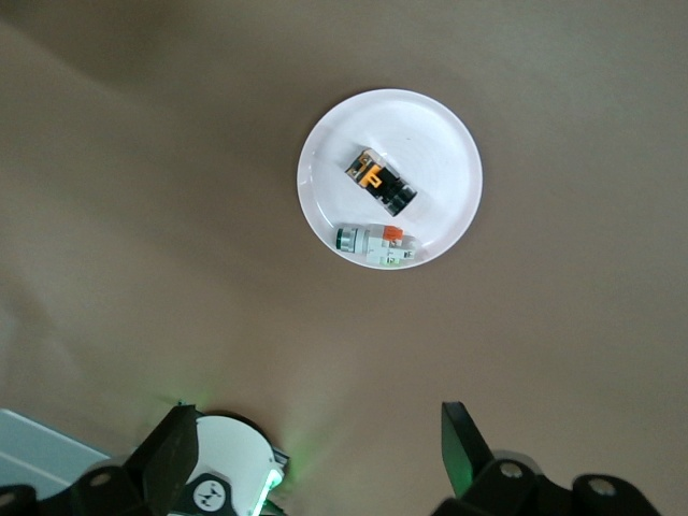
### Report the depth value at the spot at pixel (667, 187).
About 15.6 inches.

### Report the depth value at the spot at pixel (462, 373).
About 20.5 inches.

### Report the depth value at the spot at pixel (547, 140).
About 15.5 inches.

### Report the depth value at the spot at pixel (81, 118).
About 17.7 inches.

### Report the depth value at the spot at pixel (158, 349).
About 22.7 inches.

